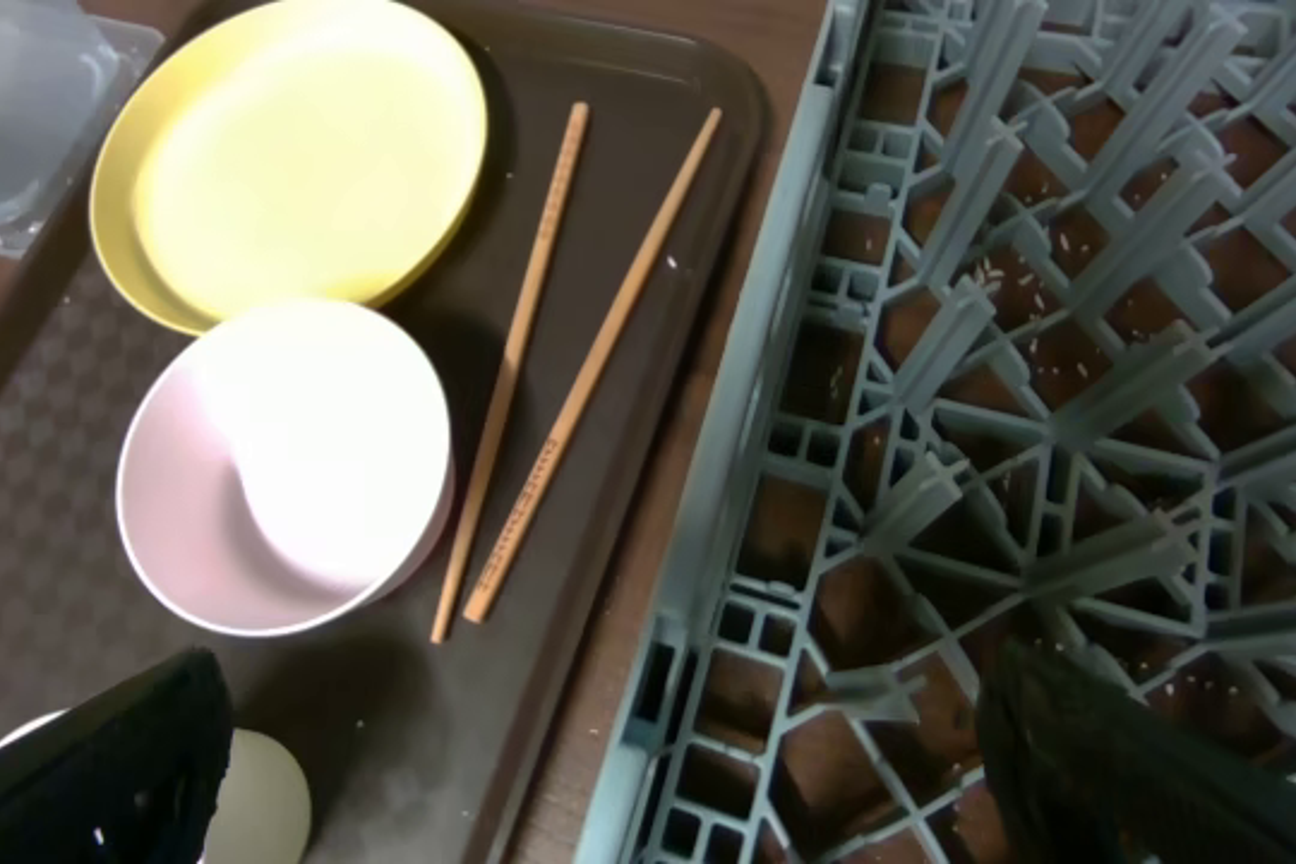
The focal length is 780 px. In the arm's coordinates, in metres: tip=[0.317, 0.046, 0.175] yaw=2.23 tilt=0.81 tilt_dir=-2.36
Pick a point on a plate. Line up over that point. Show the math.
Plate: at (294, 152)
Where the gripper would land: (643, 725)
Gap right in the image ≈ -0.167 m
Gap up in the image ≈ 0.255 m
Image right, in the arm's axes = (cos(yaw), sin(yaw)) = (cos(2.23), sin(2.23)) = (-0.612, 0.790)
Image up, in the arm's axes = (-sin(yaw), cos(yaw)) = (-0.790, -0.612)
Move = gap right × image right + gap up × image up = -0.167 × (-0.612, 0.790) + 0.255 × (-0.790, -0.612) = (-0.099, -0.288) m
Goal = tip + move = (0.317, 0.046) + (-0.099, -0.288) = (0.218, -0.242) m
Distance to move = √((-0.099)² + (-0.288)²) = 0.305 m
Lined up to begin with (within 0.02 m)? 0.305 ≥ 0.02, so no
